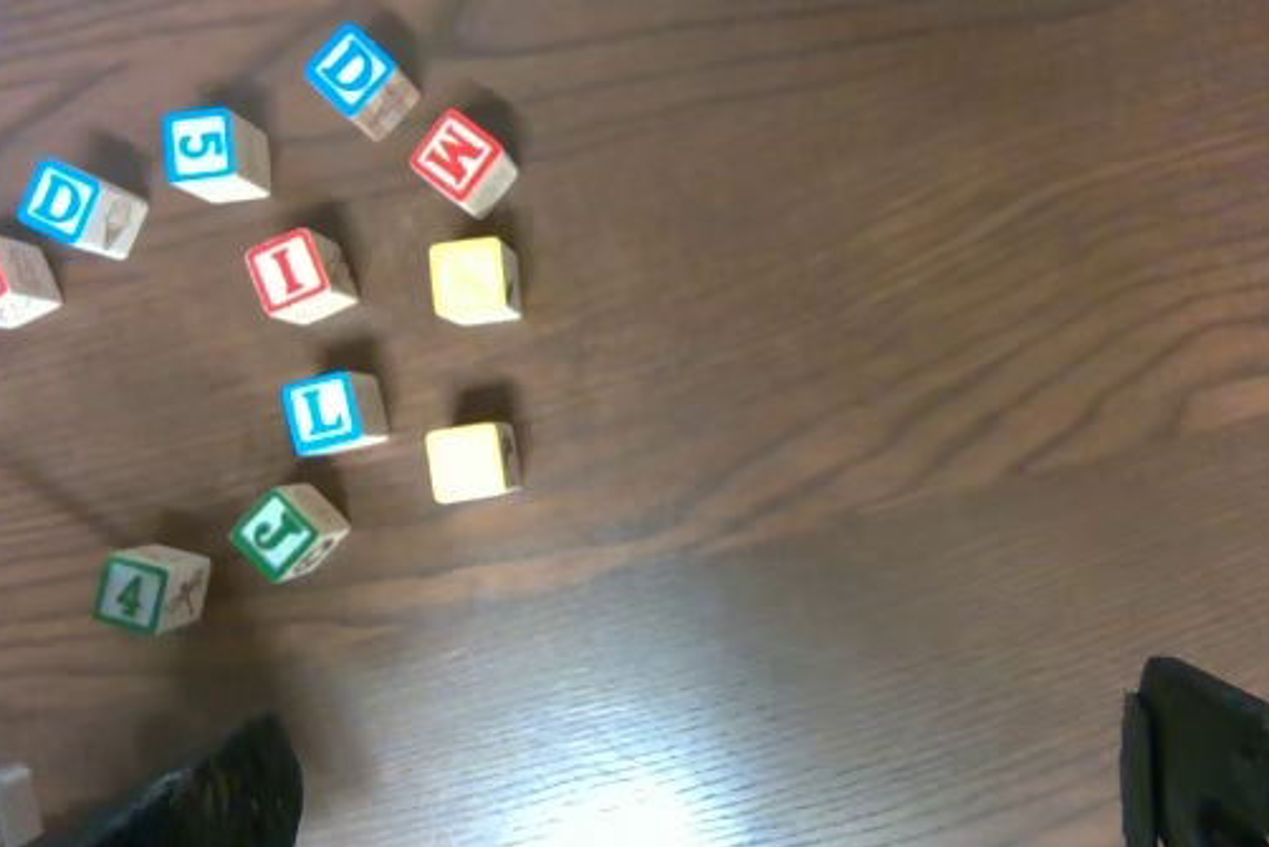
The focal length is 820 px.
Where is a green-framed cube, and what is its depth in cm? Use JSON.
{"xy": [286, 534], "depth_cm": 35.1}
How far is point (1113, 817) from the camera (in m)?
0.369
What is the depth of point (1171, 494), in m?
0.366
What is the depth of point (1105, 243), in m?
0.366
